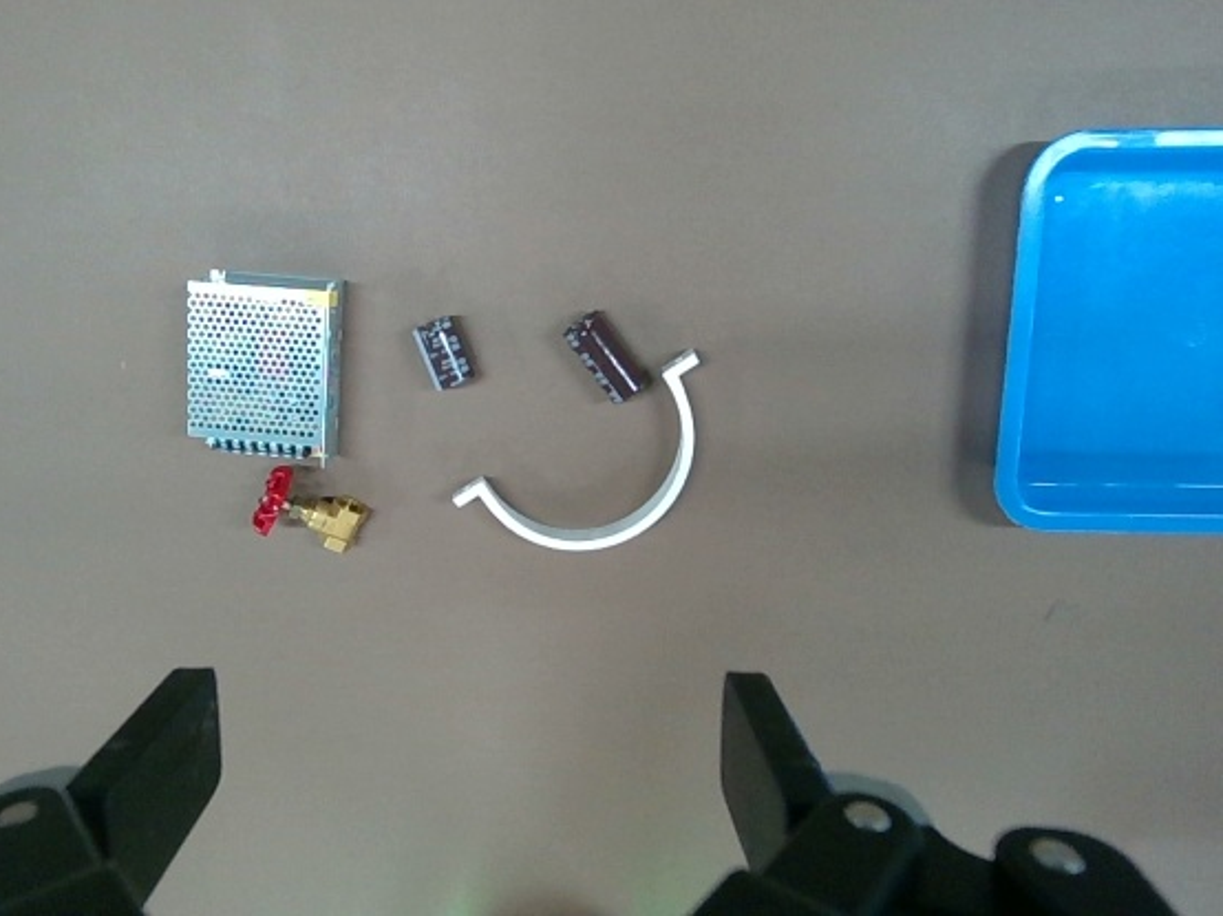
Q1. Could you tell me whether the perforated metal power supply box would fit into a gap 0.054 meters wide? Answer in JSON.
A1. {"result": false}

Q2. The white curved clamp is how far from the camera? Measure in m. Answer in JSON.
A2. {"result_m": 0.614}

